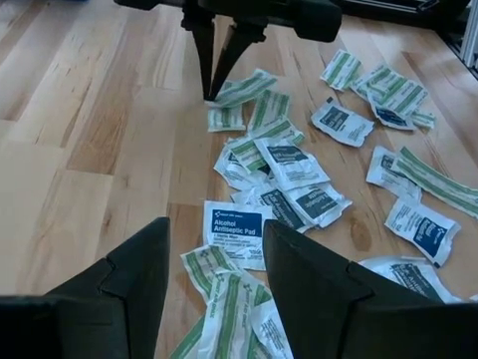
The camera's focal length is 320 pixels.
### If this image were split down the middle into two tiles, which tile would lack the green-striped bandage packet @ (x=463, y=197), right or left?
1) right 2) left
2

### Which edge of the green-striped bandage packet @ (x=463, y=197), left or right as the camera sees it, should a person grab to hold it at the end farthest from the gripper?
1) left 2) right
2

